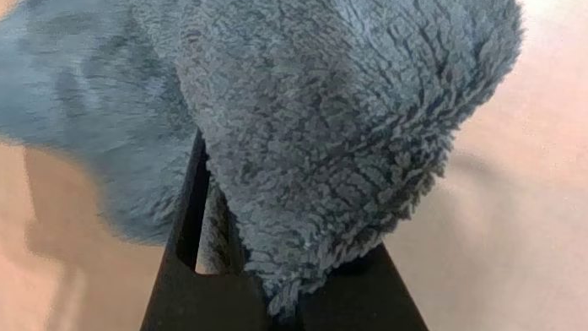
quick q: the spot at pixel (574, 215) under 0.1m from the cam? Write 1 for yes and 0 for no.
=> 0
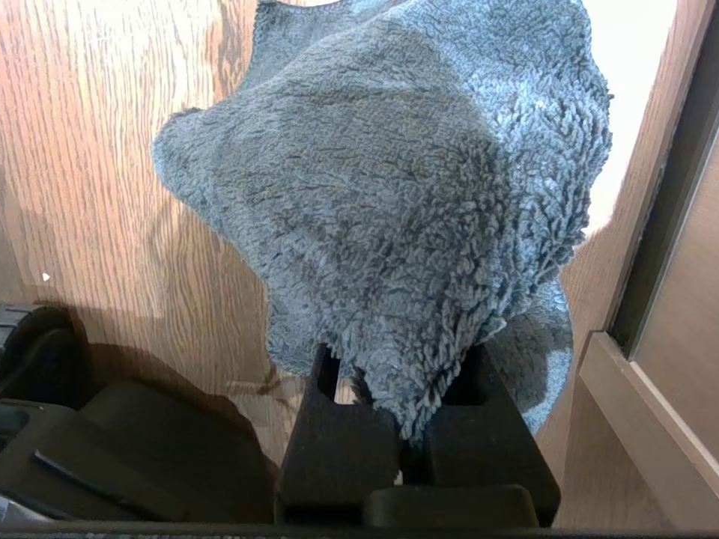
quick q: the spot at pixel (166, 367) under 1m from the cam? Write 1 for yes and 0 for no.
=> 1
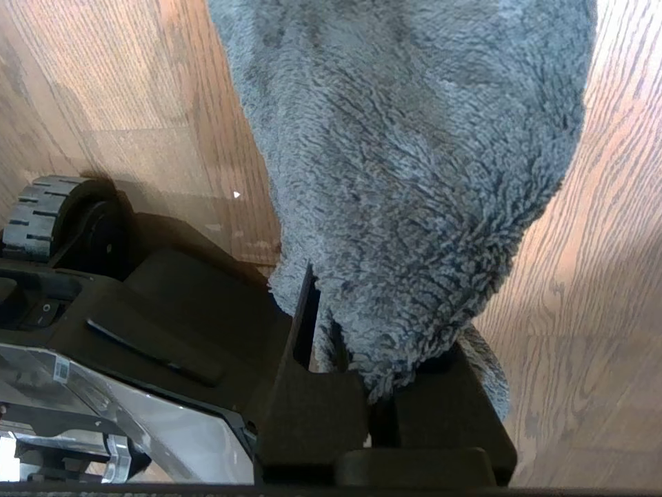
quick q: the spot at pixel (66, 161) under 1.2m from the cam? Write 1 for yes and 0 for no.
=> 1
